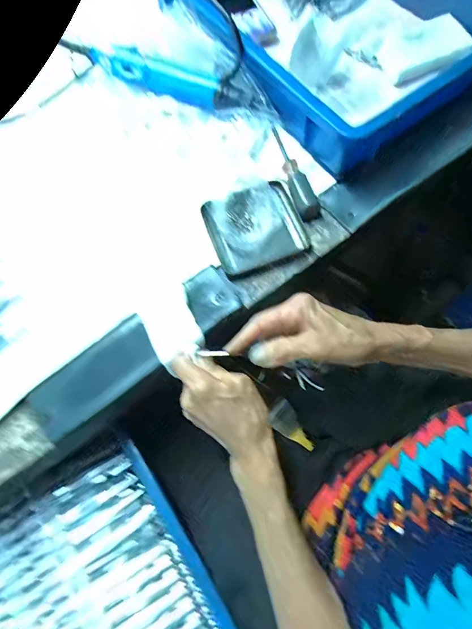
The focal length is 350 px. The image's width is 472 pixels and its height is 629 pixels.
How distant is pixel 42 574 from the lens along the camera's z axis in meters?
0.370

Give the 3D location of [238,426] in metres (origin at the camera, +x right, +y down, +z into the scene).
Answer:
(0.002, 0.094, 0.297)

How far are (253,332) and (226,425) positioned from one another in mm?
82

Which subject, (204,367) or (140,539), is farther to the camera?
(140,539)

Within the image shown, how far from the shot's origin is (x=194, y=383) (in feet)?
0.981

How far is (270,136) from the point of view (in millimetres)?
424

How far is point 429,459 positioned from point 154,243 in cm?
36.0

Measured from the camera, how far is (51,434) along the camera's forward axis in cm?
31.7

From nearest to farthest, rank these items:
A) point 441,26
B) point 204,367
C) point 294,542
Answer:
point 294,542
point 204,367
point 441,26

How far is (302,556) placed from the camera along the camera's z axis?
0.271m

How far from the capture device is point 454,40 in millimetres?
469

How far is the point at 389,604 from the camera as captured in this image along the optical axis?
227mm

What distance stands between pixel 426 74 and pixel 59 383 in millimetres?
540

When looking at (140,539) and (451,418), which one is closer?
(451,418)

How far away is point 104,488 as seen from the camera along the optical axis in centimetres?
42.0

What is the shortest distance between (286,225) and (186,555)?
369 millimetres

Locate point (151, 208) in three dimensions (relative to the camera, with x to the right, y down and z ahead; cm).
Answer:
(-10.3, -12.9, 43.2)

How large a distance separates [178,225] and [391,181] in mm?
249

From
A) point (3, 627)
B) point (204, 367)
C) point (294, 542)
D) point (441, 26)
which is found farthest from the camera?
point (441, 26)

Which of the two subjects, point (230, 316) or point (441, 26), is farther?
point (441, 26)

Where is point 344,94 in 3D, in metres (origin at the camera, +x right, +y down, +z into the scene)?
(0.139, -0.282, 0.453)

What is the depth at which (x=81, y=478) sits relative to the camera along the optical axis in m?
0.421

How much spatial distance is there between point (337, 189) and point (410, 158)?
0.259ft
